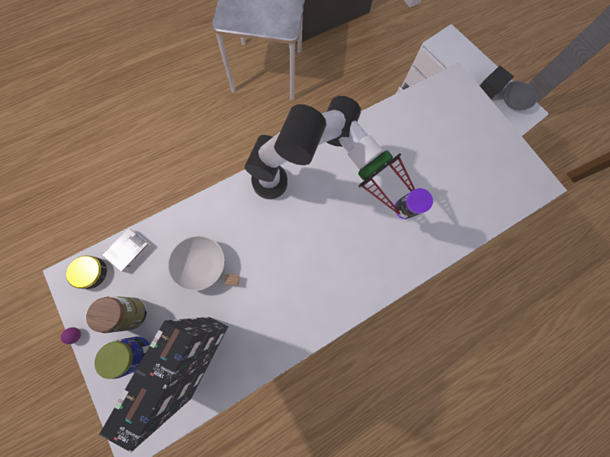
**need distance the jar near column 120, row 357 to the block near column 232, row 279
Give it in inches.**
11.3 in.

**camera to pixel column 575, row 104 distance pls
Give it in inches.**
80.7 in.

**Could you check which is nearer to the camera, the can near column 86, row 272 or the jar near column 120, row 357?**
The jar.

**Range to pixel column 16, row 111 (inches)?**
73.2 in.

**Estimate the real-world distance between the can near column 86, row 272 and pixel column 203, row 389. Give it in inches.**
16.5 in.

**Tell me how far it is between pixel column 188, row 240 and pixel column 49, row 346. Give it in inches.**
53.0 in.

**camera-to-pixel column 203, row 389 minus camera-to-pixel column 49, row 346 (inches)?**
-30.9 in.

